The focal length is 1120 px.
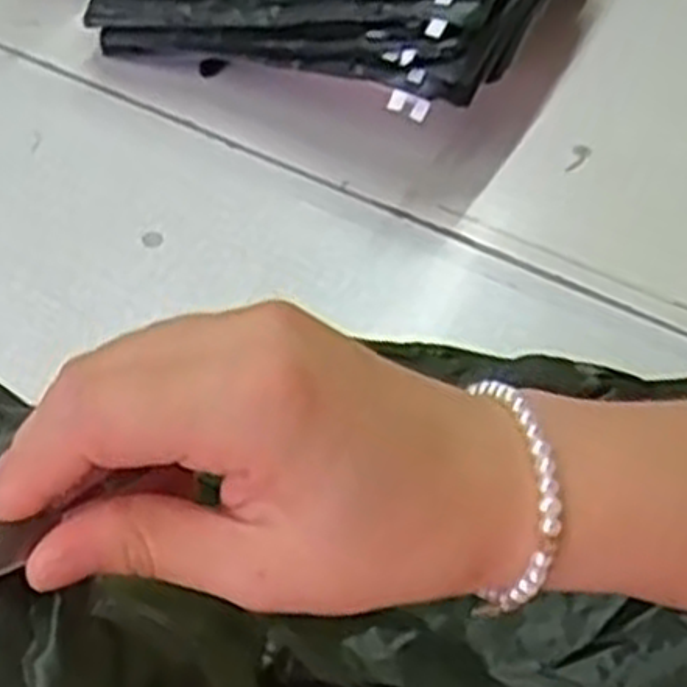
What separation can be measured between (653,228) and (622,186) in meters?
0.05

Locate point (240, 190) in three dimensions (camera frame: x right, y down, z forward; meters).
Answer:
(-0.073, -0.106, 0.810)

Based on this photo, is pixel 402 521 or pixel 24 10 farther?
pixel 24 10

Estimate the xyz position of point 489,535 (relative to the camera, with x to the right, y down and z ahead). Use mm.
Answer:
(34, 44, 256)

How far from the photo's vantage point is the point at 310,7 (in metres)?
0.81

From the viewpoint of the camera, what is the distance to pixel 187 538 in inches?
9.77

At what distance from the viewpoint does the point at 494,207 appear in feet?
2.63

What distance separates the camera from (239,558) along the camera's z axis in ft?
0.81

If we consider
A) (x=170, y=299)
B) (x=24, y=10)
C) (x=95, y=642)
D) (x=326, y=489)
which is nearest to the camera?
(x=326, y=489)

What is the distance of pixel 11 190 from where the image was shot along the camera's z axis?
2.645 ft

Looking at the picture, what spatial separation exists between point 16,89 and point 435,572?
0.72 m

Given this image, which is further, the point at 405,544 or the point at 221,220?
the point at 221,220

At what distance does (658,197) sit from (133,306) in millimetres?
368

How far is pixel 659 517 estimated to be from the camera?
27.0 cm

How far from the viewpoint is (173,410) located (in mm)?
227

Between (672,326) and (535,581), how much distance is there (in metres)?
0.51

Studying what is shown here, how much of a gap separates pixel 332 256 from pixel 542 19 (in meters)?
0.25

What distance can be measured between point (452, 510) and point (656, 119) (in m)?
0.68

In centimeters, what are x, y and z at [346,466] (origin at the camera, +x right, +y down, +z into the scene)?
(0.1, 2.6, 23.7)

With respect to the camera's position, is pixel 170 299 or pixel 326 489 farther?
pixel 170 299

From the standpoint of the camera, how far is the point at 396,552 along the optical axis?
249 mm

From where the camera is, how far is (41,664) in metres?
0.24

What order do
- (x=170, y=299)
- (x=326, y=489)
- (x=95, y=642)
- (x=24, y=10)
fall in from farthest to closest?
(x=24, y=10) > (x=170, y=299) > (x=95, y=642) > (x=326, y=489)
